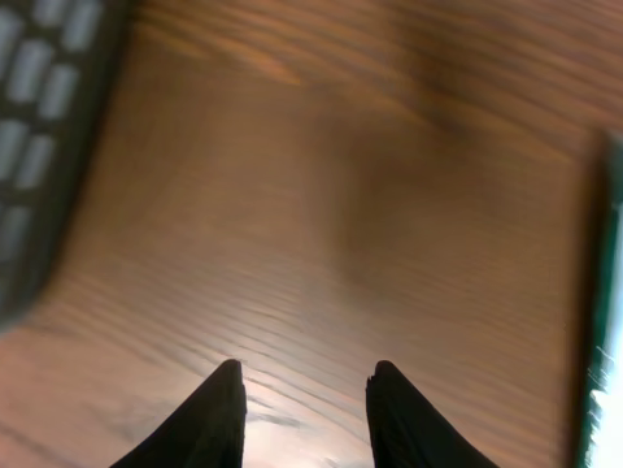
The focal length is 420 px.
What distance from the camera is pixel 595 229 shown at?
233 mm

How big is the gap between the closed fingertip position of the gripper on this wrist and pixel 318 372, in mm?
146

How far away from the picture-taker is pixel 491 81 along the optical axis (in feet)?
0.80

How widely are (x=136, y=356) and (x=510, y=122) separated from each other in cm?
25.3

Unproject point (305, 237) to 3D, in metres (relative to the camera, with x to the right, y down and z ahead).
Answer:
(-0.004, 0.002, 0.242)

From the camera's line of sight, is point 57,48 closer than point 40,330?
Yes

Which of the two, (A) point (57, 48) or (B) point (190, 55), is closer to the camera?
(A) point (57, 48)

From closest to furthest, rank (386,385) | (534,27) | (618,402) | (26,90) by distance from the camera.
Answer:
(386,385) < (26,90) < (618,402) < (534,27)

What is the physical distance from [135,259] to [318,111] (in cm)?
13.9

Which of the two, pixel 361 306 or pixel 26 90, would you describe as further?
pixel 361 306

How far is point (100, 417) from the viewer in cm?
23.9

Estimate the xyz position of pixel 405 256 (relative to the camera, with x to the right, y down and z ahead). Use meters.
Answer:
(0.052, 0.013, 0.237)

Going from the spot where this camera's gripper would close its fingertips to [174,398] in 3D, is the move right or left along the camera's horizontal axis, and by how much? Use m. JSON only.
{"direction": "left", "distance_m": 0.075}

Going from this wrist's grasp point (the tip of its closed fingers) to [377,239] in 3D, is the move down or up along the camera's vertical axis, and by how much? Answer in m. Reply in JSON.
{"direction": "up", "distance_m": 0.031}

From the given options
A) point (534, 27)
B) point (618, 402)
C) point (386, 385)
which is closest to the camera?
point (386, 385)

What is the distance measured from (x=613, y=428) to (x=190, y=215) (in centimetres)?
25.8

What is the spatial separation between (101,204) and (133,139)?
43mm

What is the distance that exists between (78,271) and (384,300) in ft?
0.59

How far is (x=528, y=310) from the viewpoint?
0.757 feet

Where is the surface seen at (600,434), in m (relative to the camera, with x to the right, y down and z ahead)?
(0.152, 0.106, 0.223)

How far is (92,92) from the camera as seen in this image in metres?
0.23

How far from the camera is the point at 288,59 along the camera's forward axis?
9.92 inches

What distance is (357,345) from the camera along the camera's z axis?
0.23 meters

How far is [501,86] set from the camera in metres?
0.24

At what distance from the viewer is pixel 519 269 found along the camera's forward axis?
0.23 meters

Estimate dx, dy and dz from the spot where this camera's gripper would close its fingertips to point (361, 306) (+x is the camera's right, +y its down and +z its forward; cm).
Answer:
(3.1, 0.6, 14.1)
